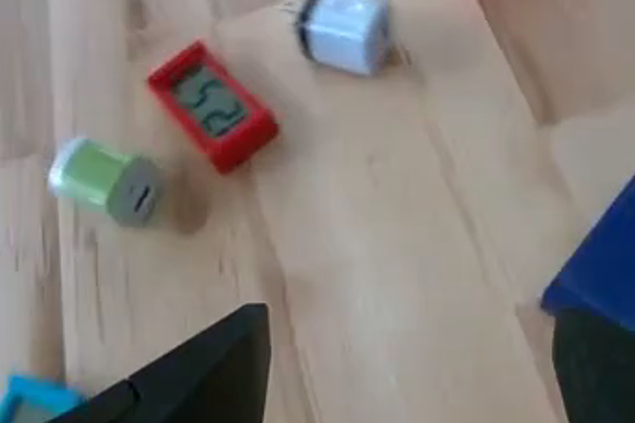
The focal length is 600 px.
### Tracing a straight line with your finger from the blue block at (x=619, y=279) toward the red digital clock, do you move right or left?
Left

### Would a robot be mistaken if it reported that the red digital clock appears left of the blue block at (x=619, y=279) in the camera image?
No

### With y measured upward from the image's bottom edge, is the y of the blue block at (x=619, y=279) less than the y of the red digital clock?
Yes

